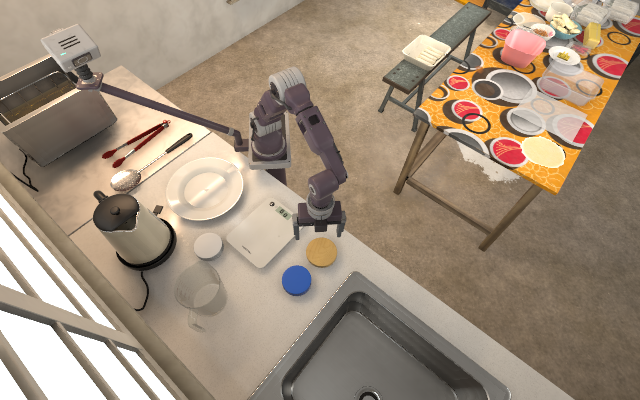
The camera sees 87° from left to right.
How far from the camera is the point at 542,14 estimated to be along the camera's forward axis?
219.7 centimetres

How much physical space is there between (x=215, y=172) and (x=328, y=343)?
72.3cm

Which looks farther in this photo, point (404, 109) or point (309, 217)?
point (404, 109)

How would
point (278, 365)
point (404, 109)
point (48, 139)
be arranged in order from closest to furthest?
point (278, 365)
point (48, 139)
point (404, 109)

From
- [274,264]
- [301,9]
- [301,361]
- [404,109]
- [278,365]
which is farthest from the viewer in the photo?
[301,9]

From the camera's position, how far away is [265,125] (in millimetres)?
1044

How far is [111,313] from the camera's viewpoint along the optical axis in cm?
66.4

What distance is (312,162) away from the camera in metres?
2.440

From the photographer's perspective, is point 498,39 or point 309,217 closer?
point 309,217

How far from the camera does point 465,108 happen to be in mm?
1720

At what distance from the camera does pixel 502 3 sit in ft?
10.555

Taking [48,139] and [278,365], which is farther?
[48,139]

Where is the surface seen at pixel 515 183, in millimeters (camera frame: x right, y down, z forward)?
(1387, -117, 2396)

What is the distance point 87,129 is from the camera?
1280 mm

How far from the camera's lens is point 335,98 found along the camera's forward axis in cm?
279.4

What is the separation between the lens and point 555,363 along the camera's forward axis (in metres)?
1.790

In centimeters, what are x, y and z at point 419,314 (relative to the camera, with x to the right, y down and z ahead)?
(29.8, 34.3, 101.1)

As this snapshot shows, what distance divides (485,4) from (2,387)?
4161mm

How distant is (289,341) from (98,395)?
0.647 meters

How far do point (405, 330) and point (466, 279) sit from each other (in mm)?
1172

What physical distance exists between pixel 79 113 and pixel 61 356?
1.147 meters

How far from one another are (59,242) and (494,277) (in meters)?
2.102

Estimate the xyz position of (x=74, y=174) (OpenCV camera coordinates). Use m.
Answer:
(-0.898, -0.093, 1.235)
